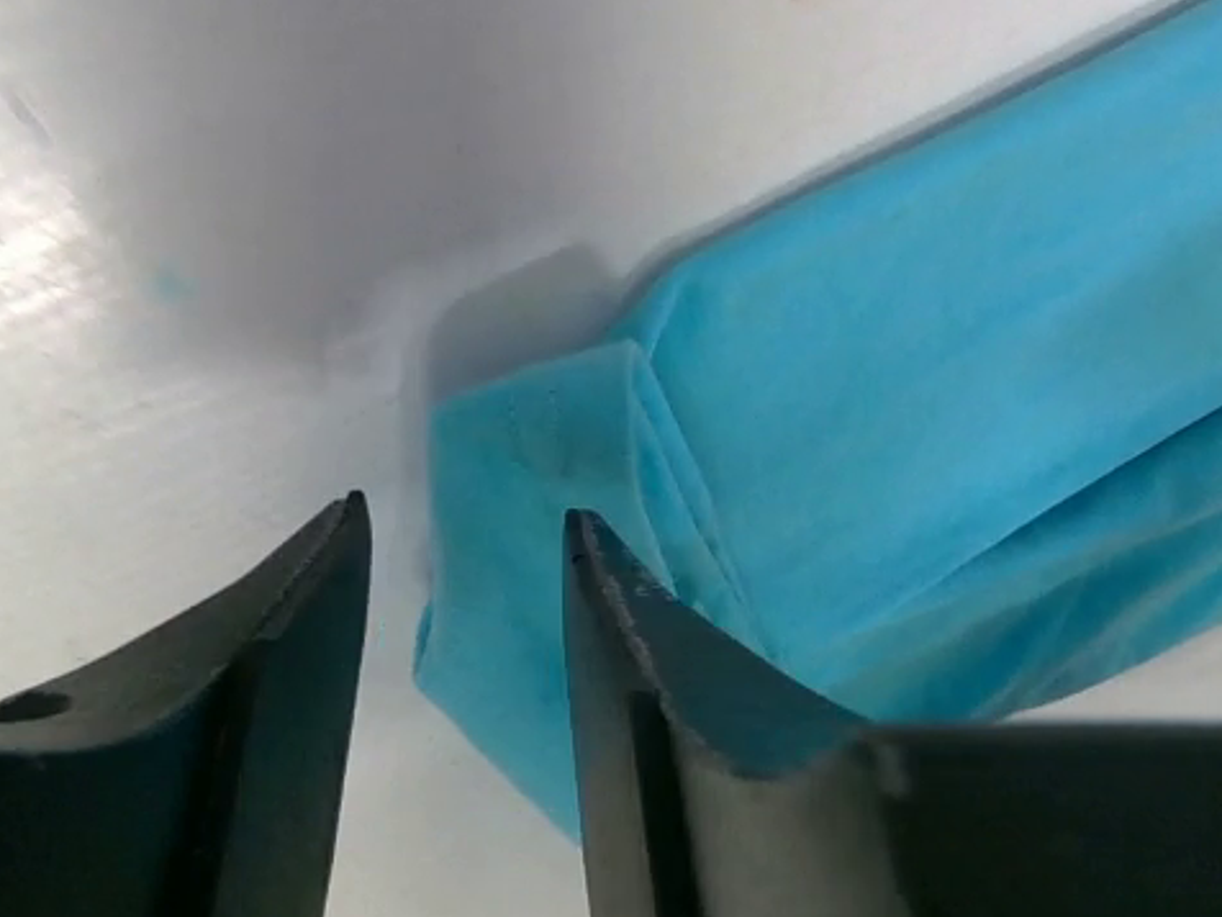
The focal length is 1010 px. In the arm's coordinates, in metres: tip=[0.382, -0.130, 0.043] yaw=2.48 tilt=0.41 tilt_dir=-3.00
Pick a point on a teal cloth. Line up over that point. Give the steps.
Teal cloth: pixel (966, 432)
Spot straight below the gripper: (418, 408)
Gap right in the picture ≈ 0.117 m
Gap up in the picture ≈ -0.024 m
Picture right, in the arm's axes = (cos(yaw), sin(yaw)) = (cos(2.48), sin(2.48)) = (-0.789, 0.614)
Picture up, in the arm's axes = (-sin(yaw), cos(yaw)) = (-0.614, -0.789)
Move = gap right * picture right + gap up * picture up = 0.117 * (-0.789, 0.614) + (-0.024) * (-0.614, -0.789) = (-0.078, 0.091) m
New position = tip + move = (0.382, -0.130) + (-0.078, 0.091) = (0.304, -0.039) m
Distance to move = sqrt((-0.078)^2 + 0.091^2) = 0.120 m
Lined up to begin with (within 0.02 m)? 0.120 >= 0.02, so no
